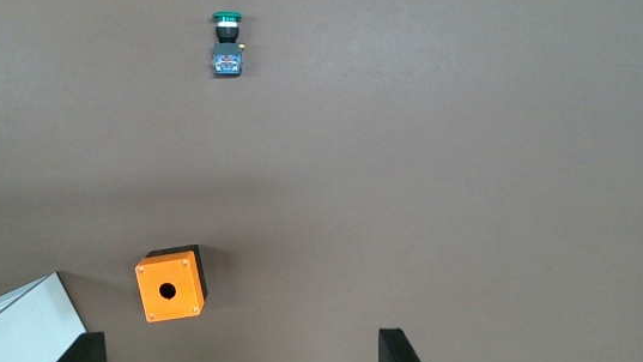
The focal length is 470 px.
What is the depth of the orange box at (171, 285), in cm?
62.7
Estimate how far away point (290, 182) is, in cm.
64.0
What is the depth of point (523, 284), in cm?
65.0
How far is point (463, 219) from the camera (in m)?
0.639
